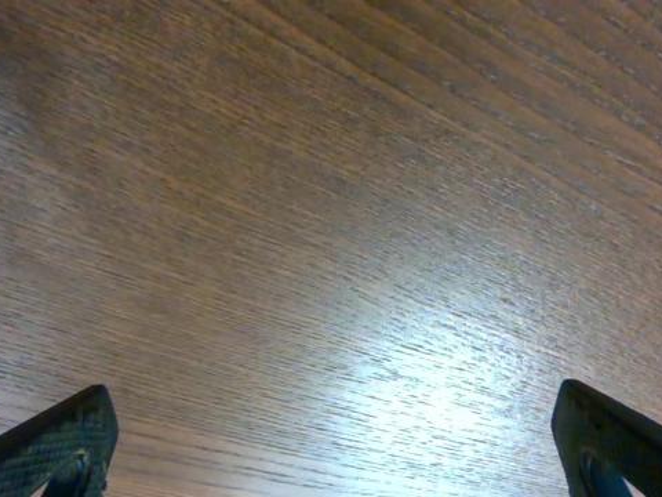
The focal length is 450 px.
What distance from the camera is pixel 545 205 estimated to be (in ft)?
0.443

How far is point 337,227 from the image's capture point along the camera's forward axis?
0.135m

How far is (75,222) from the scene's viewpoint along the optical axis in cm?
12.9

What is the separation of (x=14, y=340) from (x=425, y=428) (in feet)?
0.493

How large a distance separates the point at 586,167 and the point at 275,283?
0.100 meters

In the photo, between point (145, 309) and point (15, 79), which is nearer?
point (15, 79)

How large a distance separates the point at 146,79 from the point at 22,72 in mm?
30

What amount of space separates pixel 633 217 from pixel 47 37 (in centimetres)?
17.1

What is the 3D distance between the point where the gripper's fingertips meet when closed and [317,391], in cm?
7.2

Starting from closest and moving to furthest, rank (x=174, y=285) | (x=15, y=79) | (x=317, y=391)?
(x=15, y=79), (x=174, y=285), (x=317, y=391)

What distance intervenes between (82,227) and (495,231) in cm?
12.3

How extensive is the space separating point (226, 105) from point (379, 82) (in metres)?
0.040

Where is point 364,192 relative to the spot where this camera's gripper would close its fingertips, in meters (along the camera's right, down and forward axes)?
(0.009, -0.050, 0.035)

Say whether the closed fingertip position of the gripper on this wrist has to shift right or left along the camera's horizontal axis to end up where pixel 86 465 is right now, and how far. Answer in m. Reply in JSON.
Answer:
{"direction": "left", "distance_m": 0.047}

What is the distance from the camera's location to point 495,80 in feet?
0.386

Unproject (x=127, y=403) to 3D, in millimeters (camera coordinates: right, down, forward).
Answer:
(-74, 56, 162)

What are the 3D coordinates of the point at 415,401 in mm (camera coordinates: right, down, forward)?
(32, 58, 169)

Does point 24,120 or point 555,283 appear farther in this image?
point 555,283

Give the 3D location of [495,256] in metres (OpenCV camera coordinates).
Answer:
(0.053, 0.002, 0.142)

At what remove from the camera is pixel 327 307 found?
147mm

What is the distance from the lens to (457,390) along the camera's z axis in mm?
168

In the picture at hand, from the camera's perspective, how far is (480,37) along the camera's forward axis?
0.369ft

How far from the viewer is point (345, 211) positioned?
13.2cm

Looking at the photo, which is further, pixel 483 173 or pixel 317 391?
pixel 317 391

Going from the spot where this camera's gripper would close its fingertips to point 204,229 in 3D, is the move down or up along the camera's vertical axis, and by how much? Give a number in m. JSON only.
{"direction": "up", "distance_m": 0.039}

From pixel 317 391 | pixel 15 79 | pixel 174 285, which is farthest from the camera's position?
pixel 317 391

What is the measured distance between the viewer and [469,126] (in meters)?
0.123
